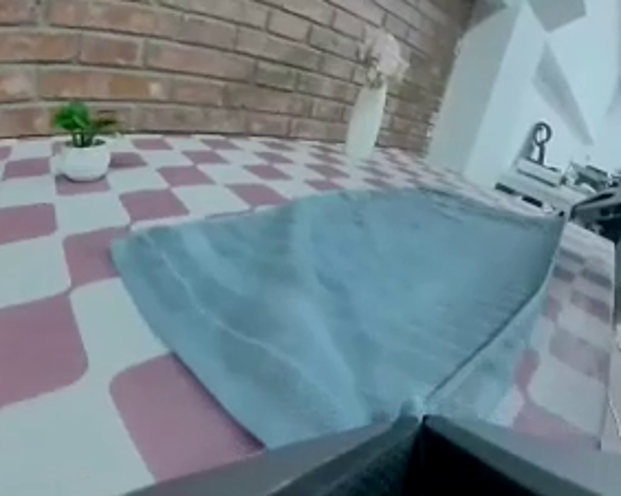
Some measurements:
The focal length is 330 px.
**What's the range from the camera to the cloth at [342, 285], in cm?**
28.5 cm.

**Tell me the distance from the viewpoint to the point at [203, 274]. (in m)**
0.269 m.

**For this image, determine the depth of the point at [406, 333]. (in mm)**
243 mm.

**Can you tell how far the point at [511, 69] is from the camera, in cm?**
107.4 cm.

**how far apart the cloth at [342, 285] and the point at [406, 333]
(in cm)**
7.0 cm.

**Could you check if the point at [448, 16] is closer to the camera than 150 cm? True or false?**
True.

